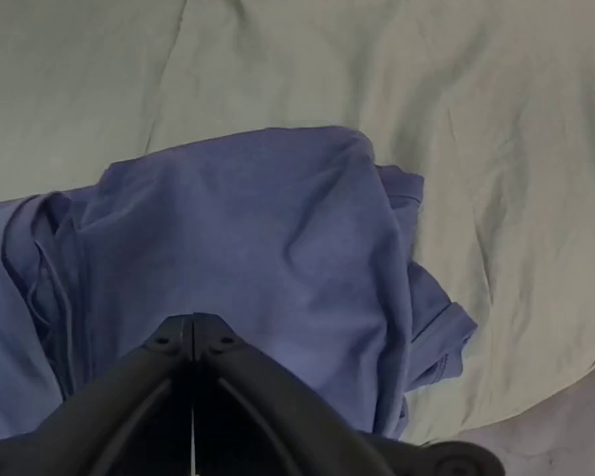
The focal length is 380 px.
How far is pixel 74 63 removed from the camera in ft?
0.908

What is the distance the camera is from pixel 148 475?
0.229 feet

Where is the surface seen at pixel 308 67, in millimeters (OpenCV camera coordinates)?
(13, -127, 269)

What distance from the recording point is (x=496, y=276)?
208 mm

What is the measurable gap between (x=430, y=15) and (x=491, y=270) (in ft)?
0.764

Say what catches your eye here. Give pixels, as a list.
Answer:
- shirt (208,220)

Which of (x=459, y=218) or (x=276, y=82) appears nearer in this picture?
(x=459, y=218)

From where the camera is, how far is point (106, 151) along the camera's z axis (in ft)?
0.776

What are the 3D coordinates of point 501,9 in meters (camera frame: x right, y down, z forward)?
(0.224, -0.208, 0.309)

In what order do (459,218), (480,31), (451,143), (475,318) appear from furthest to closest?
(480,31)
(451,143)
(459,218)
(475,318)

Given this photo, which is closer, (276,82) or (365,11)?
(276,82)

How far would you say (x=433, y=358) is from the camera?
0.568 feet

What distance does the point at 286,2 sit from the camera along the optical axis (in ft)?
0.993

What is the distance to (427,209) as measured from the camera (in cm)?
22.3

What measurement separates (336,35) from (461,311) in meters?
0.229

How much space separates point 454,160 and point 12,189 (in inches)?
12.33

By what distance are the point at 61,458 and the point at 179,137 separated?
225 millimetres

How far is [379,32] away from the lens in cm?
28.6
